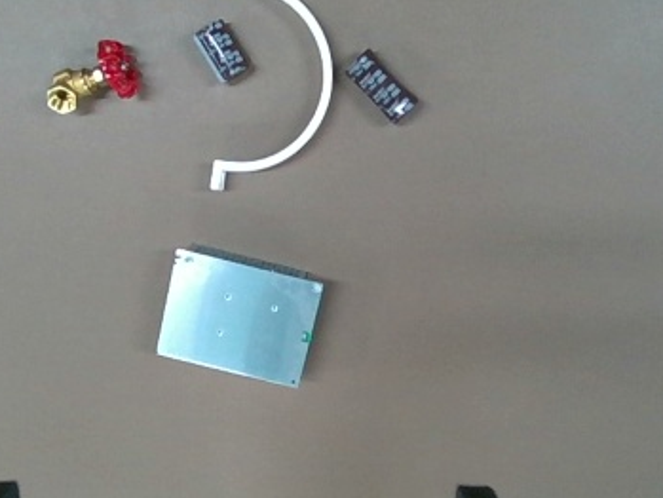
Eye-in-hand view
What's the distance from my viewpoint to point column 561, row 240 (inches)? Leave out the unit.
26.2
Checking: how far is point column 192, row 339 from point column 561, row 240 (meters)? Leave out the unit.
0.337
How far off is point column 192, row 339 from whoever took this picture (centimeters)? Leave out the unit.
64.3
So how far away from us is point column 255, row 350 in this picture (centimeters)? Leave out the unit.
64.5
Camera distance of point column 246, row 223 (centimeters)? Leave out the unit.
66.3
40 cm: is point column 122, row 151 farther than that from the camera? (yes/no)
yes
